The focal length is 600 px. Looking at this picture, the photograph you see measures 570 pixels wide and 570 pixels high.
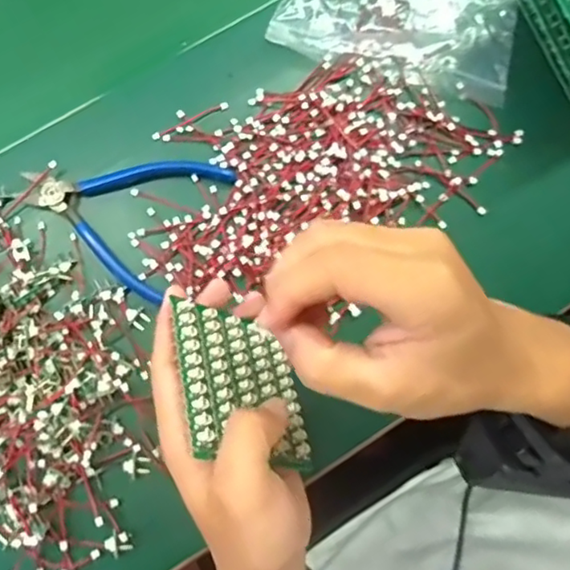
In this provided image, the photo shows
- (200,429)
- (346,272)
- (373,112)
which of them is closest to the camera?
(346,272)

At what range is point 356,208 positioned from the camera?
412 millimetres

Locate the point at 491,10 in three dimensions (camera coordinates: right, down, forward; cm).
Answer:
(15.3, -20.7, 44.9)

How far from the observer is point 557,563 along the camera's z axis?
1.204ft

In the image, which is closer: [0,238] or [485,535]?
[0,238]

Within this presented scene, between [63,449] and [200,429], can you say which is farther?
[63,449]

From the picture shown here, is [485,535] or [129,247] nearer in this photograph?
[129,247]

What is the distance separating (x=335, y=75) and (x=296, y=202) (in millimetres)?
99

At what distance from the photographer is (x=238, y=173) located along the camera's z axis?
1.338 ft

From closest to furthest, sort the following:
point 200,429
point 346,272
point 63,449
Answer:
point 346,272
point 200,429
point 63,449

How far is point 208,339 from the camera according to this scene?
0.31 meters

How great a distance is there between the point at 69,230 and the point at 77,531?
191 mm

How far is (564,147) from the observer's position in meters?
0.47

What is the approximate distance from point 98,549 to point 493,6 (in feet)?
1.52

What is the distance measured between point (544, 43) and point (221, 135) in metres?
0.24

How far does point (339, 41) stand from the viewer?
424 mm

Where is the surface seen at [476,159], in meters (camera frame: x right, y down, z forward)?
(0.134, -0.091, 0.434)

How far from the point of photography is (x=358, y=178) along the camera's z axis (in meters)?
0.41

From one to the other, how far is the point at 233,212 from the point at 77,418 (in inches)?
6.56

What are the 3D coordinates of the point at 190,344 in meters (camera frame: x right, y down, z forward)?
(-0.047, 0.028, 0.298)

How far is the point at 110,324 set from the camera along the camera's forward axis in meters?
0.39

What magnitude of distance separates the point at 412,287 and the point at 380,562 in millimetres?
344

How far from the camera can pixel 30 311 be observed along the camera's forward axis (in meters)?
0.38
